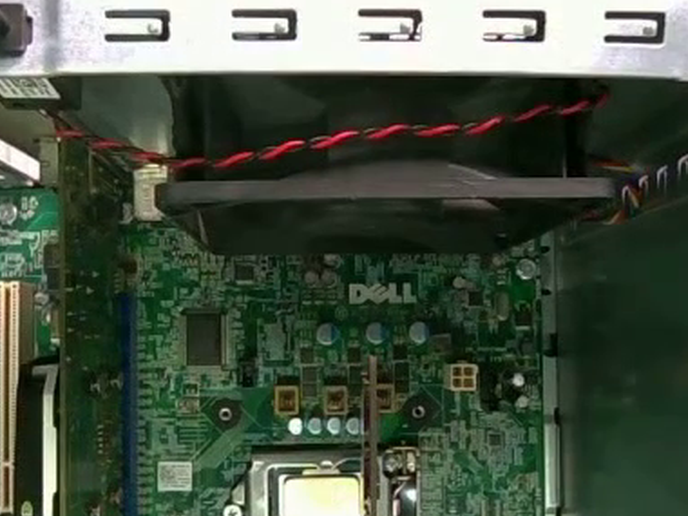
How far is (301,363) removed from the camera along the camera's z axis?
278 mm

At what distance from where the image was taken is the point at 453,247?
0.733ft

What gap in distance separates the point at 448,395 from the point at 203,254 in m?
0.110

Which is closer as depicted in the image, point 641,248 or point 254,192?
point 254,192

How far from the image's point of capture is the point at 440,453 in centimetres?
27.7

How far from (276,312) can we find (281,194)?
5.71 inches

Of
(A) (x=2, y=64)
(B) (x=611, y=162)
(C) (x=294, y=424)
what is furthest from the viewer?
(C) (x=294, y=424)

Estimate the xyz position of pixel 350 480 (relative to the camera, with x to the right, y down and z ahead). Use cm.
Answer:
(0.2, 8.5, 26.8)

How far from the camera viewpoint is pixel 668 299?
20.1 centimetres

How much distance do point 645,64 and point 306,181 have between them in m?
0.065

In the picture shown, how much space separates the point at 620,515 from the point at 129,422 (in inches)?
6.94

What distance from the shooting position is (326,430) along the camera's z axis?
0.902 feet

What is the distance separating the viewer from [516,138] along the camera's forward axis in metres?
0.144

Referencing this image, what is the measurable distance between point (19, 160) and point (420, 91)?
0.569 ft

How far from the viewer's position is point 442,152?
0.142 meters

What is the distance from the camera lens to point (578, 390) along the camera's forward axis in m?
0.268

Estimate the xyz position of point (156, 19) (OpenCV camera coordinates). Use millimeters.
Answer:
(-33, -41, 128)

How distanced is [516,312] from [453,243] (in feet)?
0.250

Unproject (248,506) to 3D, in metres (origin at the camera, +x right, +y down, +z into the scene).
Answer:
(-0.036, 0.094, 0.265)

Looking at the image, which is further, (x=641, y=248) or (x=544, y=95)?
(x=641, y=248)

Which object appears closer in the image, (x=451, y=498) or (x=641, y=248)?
(x=641, y=248)

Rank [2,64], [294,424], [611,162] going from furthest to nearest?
1. [294,424]
2. [611,162]
3. [2,64]

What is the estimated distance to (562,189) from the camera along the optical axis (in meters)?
0.142
